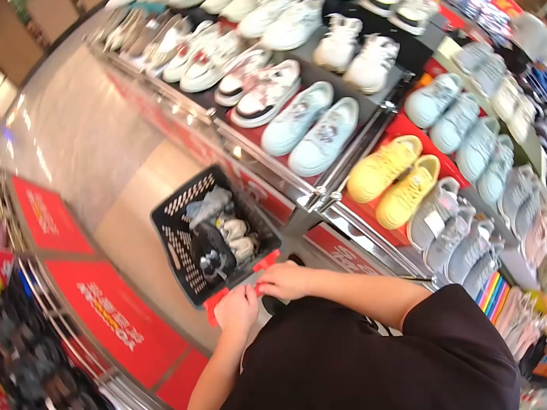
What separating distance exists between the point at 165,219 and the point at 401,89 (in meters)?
1.158

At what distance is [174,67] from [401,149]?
0.711 meters

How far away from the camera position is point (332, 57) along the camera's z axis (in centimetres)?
52.3

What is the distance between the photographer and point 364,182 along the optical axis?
0.555 m

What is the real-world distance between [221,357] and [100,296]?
825mm

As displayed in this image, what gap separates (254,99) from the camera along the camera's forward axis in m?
0.580

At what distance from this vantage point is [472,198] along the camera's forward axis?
0.546 m

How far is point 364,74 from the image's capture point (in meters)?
0.504

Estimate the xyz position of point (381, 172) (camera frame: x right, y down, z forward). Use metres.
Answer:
(0.262, -0.082, 0.540)

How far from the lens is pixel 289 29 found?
53.0 centimetres

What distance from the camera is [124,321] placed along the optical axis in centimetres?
83.7

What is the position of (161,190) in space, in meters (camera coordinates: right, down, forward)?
(-0.740, -0.101, 1.469)

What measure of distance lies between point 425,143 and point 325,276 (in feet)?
1.511

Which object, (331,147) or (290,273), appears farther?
(331,147)

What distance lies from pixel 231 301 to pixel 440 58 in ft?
2.923

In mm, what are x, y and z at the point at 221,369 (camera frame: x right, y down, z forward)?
(-109, 325, 386)

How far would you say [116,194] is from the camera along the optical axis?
4.839 ft

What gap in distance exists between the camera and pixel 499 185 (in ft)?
1.538

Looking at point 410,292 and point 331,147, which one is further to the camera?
point 331,147

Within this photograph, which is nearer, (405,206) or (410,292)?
(410,292)

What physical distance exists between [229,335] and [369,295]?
29.3cm
